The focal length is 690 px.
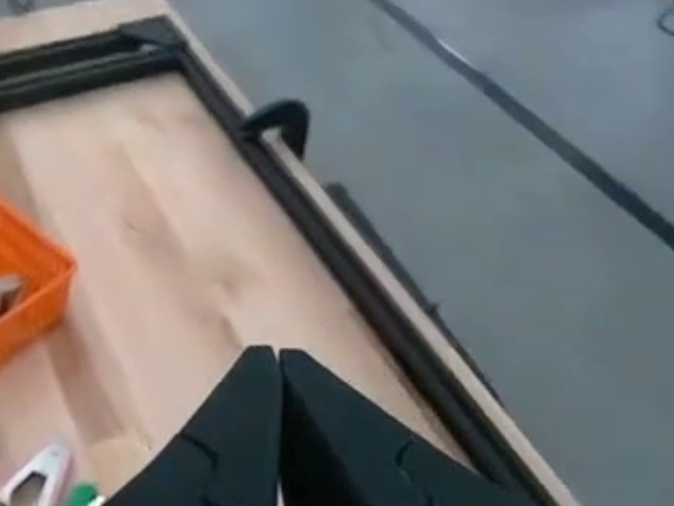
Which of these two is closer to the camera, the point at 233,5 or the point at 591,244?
the point at 591,244

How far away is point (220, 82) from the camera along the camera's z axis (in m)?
0.697

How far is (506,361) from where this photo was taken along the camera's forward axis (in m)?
1.644

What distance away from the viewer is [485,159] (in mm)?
2148

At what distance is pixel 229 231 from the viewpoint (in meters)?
0.579

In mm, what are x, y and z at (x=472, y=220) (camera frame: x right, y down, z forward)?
(350, -86, 1952)

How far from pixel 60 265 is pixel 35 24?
415 mm

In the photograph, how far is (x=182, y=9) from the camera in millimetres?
2524

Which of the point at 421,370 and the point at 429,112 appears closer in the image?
the point at 421,370

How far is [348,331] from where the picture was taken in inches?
20.79

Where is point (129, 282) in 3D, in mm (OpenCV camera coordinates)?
(-163, 23, 523)

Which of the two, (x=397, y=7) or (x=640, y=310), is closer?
(x=640, y=310)

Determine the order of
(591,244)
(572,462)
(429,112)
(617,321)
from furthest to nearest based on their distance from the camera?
(429,112)
(591,244)
(617,321)
(572,462)

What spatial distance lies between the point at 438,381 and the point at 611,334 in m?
1.379

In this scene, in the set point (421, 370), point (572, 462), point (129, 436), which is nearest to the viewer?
point (129, 436)

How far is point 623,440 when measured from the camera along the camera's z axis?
1.551m

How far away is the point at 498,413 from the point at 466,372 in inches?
1.36

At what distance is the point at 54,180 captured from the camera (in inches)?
23.02

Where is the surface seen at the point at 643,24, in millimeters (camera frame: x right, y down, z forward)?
(1132, -863, 2859)

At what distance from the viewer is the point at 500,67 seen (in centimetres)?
252.5

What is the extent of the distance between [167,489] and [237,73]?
7.641ft

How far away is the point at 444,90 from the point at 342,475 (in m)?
2.395
